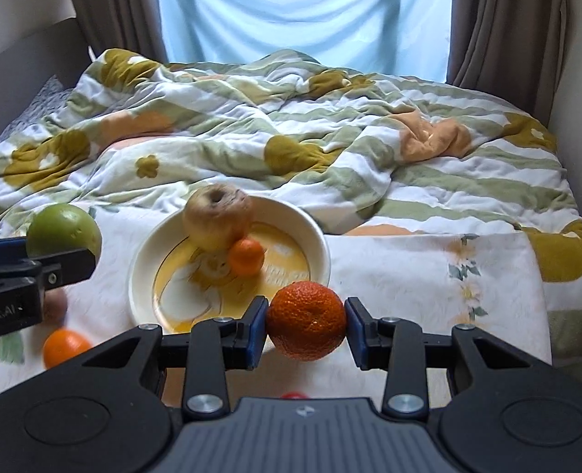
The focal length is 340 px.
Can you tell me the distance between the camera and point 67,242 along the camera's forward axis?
0.551ft

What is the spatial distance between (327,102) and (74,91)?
0.890m

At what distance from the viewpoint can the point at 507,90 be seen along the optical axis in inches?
40.89

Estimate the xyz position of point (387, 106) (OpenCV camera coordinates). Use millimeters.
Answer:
(269, -364, 883)

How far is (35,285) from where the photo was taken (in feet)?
0.369

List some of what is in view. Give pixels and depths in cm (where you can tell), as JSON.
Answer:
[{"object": "dark orange mandarin", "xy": [306, 326], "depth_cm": 12.0}, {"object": "wrinkled yellow apple", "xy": [217, 217], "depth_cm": 31.4}, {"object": "floral cloth", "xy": [414, 272], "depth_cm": 32.9}, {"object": "bowl", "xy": [313, 235], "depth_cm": 33.2}, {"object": "small red fruit", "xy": [295, 396]}, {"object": "small mandarin", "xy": [245, 256], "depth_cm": 31.5}]

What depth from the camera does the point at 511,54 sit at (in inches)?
36.90

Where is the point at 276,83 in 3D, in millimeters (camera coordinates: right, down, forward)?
(-50, -497, 1032)

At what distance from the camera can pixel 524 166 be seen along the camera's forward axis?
2.264 feet

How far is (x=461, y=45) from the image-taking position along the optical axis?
3.364ft

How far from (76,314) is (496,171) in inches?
33.52

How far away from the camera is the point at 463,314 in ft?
0.944

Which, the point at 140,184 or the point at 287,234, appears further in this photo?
the point at 140,184

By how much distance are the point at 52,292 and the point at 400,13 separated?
1.437 m

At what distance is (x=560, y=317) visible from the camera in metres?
0.375

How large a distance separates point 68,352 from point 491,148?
937mm

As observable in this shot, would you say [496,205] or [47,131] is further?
[47,131]

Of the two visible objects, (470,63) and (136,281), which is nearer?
(136,281)
